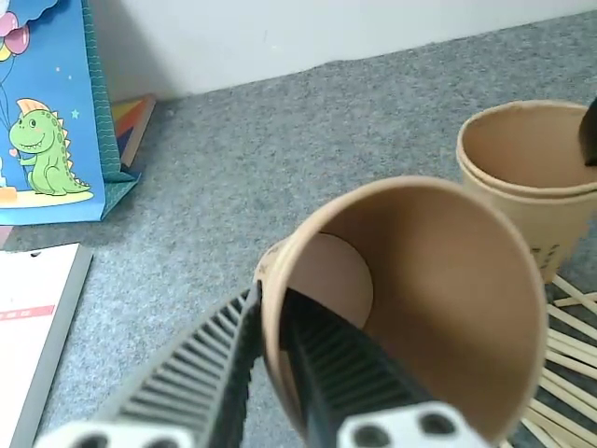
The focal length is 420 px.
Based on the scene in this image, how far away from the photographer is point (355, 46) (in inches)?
18.44

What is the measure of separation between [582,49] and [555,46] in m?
0.024

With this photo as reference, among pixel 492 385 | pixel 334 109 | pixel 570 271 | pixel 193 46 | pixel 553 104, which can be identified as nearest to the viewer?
pixel 492 385

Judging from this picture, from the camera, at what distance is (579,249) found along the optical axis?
29.1 centimetres

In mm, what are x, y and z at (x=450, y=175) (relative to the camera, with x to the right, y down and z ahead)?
(130, -41, 356)

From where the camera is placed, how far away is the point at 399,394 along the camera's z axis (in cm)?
8.5

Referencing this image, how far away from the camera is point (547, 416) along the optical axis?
0.240 m

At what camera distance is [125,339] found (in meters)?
0.363

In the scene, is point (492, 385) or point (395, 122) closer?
point (492, 385)

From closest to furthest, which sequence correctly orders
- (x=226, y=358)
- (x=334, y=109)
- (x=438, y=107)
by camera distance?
(x=226, y=358)
(x=438, y=107)
(x=334, y=109)

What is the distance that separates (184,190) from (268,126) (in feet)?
0.376

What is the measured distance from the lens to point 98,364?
0.358 metres

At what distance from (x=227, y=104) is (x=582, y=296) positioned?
405mm

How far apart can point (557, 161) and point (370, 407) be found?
243mm

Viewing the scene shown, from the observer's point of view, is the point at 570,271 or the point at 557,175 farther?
the point at 570,271

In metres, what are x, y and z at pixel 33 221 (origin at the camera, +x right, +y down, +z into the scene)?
(-0.279, -0.003, 0.448)

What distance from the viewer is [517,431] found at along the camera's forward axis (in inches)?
9.66

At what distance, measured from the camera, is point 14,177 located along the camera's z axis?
1.462 ft

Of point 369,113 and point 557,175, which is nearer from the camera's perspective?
point 557,175

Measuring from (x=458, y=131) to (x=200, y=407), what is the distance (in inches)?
14.20

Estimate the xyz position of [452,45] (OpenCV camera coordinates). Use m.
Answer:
(0.165, -0.189, 0.446)

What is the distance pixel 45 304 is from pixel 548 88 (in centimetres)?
49.3

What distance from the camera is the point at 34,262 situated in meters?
0.418
